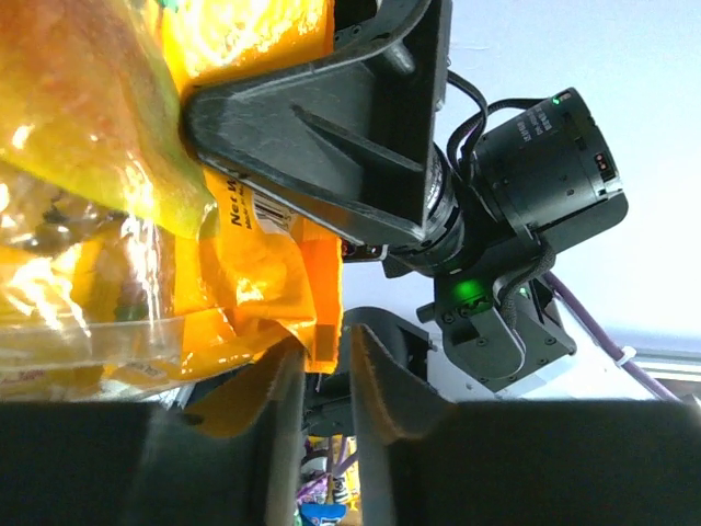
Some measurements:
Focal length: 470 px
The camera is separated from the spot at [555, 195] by 22.2 centimeters.
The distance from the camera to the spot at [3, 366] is 8.5 centimeters.
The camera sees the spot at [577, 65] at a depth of 49.6 centimeters.
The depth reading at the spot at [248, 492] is 5.1 centimeters.
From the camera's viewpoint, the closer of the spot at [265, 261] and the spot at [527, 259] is the spot at [265, 261].
